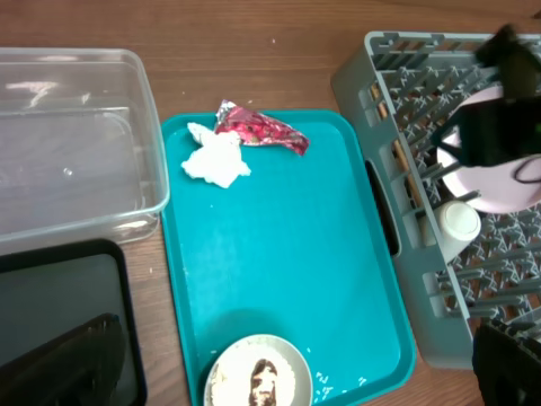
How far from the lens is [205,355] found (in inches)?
17.09

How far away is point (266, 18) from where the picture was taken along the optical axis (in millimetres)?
613

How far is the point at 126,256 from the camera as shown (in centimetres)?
44.3

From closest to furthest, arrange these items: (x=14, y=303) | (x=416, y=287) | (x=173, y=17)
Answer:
(x=14, y=303), (x=416, y=287), (x=173, y=17)

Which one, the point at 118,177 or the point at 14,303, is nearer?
the point at 14,303

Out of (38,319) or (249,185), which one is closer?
(38,319)

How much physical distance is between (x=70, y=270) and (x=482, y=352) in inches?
17.07

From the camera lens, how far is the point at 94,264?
1.409 feet

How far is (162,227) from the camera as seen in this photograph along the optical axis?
1.494 feet

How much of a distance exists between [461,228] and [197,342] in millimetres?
358

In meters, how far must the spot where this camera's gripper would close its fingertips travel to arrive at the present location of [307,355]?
0.407

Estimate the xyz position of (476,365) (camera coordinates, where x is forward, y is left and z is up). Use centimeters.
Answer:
(9.1, -5.4, -4.3)

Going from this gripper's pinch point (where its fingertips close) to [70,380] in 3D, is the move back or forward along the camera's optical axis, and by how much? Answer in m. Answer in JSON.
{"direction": "back", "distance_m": 0.018}

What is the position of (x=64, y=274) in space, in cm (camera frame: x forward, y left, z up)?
(41.8, 22.5, -7.9)

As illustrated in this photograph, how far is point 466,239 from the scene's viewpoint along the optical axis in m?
0.455

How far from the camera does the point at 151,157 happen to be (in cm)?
40.7

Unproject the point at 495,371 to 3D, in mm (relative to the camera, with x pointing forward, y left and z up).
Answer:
(81, -53, -40)

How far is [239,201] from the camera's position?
50.1 centimetres

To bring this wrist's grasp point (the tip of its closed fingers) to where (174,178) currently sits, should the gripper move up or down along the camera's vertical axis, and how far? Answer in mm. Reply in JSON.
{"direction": "up", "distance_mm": 65}

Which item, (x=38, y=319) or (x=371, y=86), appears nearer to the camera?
(x=38, y=319)

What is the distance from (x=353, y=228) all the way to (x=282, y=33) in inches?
13.66

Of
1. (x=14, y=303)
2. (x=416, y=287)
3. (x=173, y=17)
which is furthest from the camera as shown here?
(x=173, y=17)

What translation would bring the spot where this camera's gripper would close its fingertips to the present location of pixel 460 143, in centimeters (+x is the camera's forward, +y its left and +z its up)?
(28.4, -19.8, 9.8)

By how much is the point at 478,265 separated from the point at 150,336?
0.491 m

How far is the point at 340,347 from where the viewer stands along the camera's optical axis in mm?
481

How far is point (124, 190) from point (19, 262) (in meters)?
0.130

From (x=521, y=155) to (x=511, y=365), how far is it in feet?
1.122
